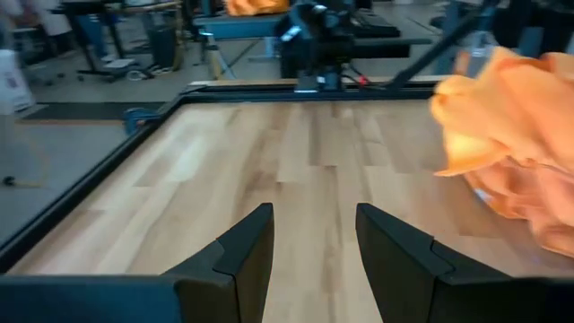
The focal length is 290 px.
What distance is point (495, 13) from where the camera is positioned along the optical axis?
1.510 ft

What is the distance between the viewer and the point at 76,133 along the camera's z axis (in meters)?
2.740

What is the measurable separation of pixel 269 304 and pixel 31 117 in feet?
13.182

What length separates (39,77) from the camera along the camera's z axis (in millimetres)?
4302

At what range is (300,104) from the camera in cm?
67.9

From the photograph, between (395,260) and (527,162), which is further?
(527,162)

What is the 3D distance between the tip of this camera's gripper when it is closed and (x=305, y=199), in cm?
28.3

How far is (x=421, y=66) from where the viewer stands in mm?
640

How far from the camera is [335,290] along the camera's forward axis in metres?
0.277

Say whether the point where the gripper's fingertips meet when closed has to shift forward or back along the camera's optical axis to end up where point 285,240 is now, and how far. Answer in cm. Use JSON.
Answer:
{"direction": "forward", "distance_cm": 22.2}

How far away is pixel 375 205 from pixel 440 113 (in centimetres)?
14.5

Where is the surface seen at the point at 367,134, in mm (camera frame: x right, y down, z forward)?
(144, -57, 539)

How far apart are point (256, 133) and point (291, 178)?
0.168 meters

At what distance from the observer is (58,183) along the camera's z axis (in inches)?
79.64

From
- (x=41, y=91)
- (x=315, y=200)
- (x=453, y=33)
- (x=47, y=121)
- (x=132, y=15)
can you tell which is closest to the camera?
(x=315, y=200)

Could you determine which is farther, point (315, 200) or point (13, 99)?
point (13, 99)

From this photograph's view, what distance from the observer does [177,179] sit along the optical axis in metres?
0.445

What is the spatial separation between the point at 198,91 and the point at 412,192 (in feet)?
1.922

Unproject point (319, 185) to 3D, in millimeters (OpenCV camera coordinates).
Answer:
(43, 29, 416)

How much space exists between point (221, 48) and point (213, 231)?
90.3cm

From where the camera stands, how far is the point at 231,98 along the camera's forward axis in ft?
2.357

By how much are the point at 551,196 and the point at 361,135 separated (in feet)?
0.960

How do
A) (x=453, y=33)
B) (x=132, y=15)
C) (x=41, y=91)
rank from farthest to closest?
(x=132, y=15) > (x=41, y=91) > (x=453, y=33)

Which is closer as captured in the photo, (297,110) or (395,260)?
(395,260)

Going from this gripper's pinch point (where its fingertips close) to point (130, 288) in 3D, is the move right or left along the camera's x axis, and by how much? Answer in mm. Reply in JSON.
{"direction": "left", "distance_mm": 30}

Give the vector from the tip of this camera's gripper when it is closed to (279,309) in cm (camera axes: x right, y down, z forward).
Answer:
(-1.9, 11.3, 15.4)

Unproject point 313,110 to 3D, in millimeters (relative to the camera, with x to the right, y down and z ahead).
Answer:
(53, -119, 643)
